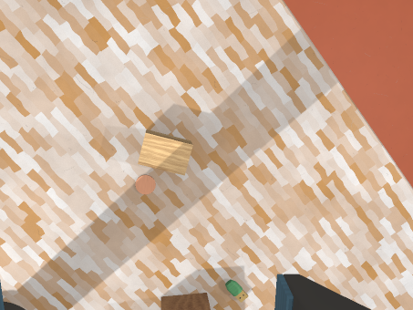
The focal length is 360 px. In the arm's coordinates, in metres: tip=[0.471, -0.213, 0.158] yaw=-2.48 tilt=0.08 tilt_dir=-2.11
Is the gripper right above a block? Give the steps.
Block: pixel (165, 152)
Spot straight below the gripper: (153, 161)
Error right in the picture ≈ 0.013 m
Error up in the picture ≈ 0.008 m
Picture right, in the arm's axes = (cos(yaw), sin(yaw)) = (cos(-2.48), sin(-2.48)) = (-0.789, -0.614)
Picture up, in the arm's axes = (-sin(yaw), cos(yaw)) = (0.614, -0.789)
Move = error right · picture right + error up · picture up = 0.013 · (-0.789, -0.614) + 0.008 · (0.614, -0.789) = (-0.005, -0.014) m
Target = tip + move = (0.471, -0.213) + (-0.005, -0.014) = (0.466, -0.227) m
Length of the move = √((-0.005)² + (-0.014)²) = 0.015 m
Lined up (within 0.02 m)? 0.015 < 0.02, so yes
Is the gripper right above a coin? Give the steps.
Coin: pixel (145, 184)
Spot straight below the gripper: (153, 161)
Error right in the picture ≈ -0.010 m
Error up in the picture ≈ -0.032 m
Picture right, in the arm's axes = (cos(yaw), sin(yaw)) = (cos(-2.48), sin(-2.48)) = (-0.789, -0.614)
Picture up, in the arm's axes = (-sin(yaw), cos(yaw)) = (0.614, -0.789)
Move = error right · picture right + error up · picture up = -0.010 · (-0.789, -0.614) + (-0.032) · (0.614, -0.789) = (-0.012, 0.031) m
Target = tip + move = (0.471, -0.213) + (-0.012, 0.031) = (0.459, -0.182) m
Length of the move = √((-0.012)² + 0.031²) = 0.033 m
Lined up (within 0.02 m)? 0.033 ≥ 0.02, so no
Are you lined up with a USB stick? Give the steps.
USB stick: pixel (236, 290)
Spot straight below the gripper: (153, 161)
Error right in the picture ≈ 0.094 m
Error up in the picture ≈ -0.161 m
Picture right, in the arm's axes = (cos(yaw), sin(yaw)) = (cos(-2.48), sin(-2.48)) = (-0.789, -0.614)
Picture up, in the arm's axes = (-sin(yaw), cos(yaw)) = (0.614, -0.789)
Move = error right · picture right + error up · picture up = 0.094 · (-0.789, -0.614) + (-0.161) · (0.614, -0.789) = (-0.173, 0.069) m
Target = tip + move = (0.471, -0.213) + (-0.173, 0.069) = (0.298, -0.144) m
Length of the move = √((-0.173)² + 0.069²) = 0.186 m
Lined up (within 0.02 m)? 0.186 ≥ 0.02, so no
